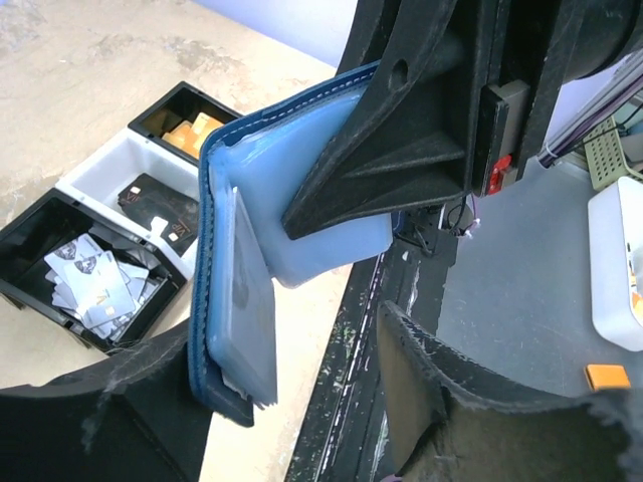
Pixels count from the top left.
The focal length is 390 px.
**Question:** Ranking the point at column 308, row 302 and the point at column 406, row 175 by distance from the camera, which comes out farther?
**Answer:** the point at column 308, row 302

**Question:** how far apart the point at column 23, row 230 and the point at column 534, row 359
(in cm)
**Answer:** roughly 71.1 centimetres

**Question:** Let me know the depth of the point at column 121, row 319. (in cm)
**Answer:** roughly 45.2 centimetres

